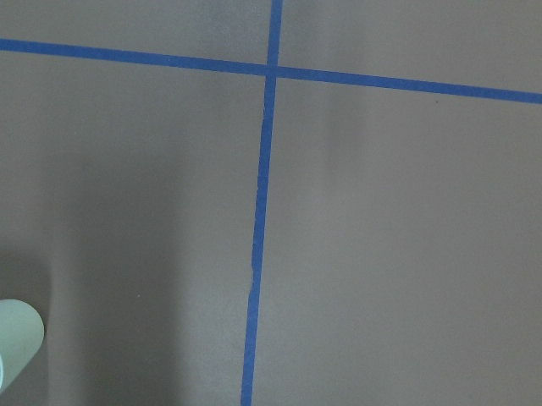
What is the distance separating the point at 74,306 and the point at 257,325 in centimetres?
16.5

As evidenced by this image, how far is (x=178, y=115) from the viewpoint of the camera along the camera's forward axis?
13.86 inches

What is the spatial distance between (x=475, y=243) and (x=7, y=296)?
435 millimetres

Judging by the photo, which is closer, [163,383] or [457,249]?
[163,383]

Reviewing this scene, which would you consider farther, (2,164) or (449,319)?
(449,319)

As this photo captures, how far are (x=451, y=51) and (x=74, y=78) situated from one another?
0.350 m

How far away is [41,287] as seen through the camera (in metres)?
0.345

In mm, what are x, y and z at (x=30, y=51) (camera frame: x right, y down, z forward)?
(-210, -131, 339)

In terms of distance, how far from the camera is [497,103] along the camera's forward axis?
379 millimetres

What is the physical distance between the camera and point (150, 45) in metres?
0.348

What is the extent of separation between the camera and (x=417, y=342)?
0.378m

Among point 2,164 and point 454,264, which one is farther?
point 454,264

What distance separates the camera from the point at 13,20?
33.7cm

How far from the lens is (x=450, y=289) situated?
1.247 feet

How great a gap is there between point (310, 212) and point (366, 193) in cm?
5.7

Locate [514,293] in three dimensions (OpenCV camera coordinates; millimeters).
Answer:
(241, 92, 386)

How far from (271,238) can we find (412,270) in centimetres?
13.9

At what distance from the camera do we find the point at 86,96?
344mm

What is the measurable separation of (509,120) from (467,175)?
0.225 feet

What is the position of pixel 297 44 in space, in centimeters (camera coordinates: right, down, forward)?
(2.4, -14.5, 36.0)

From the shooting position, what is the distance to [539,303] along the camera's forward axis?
0.389 meters
